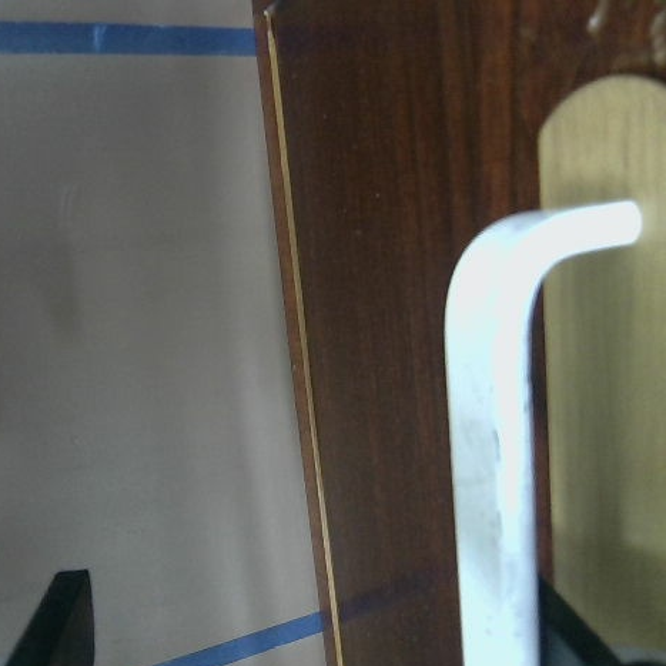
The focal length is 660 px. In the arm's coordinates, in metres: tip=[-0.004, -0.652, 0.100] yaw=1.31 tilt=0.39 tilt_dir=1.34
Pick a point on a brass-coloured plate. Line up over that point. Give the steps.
Brass-coloured plate: pixel (619, 370)
Spot straight below the gripper: (168, 470)
Gap right in the image: about 0.042 m
Gap up in the image: about 0.056 m
Image right, in the arm's axes = (cos(yaw), sin(yaw)) = (cos(1.31), sin(1.31)) = (0.258, 0.966)
Image up, in the arm's axes = (-sin(yaw), cos(yaw)) = (-0.966, 0.258)
Move = gap right * image right + gap up * image up = 0.042 * (0.258, 0.966) + 0.056 * (-0.966, 0.258) = (-0.043, 0.055) m
New position = tip + move = (-0.004, -0.652) + (-0.043, 0.055) = (-0.047, -0.597) m
Length of the move = sqrt((-0.043)^2 + 0.055^2) = 0.070 m
Lined up to begin with (within 0.02 m)? 0.070 >= 0.02, so no
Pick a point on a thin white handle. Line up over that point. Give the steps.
Thin white handle: pixel (494, 457)
Spot straight below the gripper: (168, 470)
Gap right in the image: about 0.016 m
Gap up in the image: about 0.042 m
Image right, in the arm's axes = (cos(yaw), sin(yaw)) = (cos(1.31), sin(1.31)) = (0.258, 0.966)
Image up, in the arm's axes = (-sin(yaw), cos(yaw)) = (-0.966, 0.258)
Move = gap right * image right + gap up * image up = 0.016 * (0.258, 0.966) + 0.042 * (-0.966, 0.258) = (-0.036, 0.026) m
New position = tip + move = (-0.004, -0.652) + (-0.036, 0.026) = (-0.040, -0.626) m
Length of the move = sqrt((-0.036)^2 + 0.026^2) = 0.044 m
Lined up to begin with (within 0.02 m)? 0.044 >= 0.02, so no
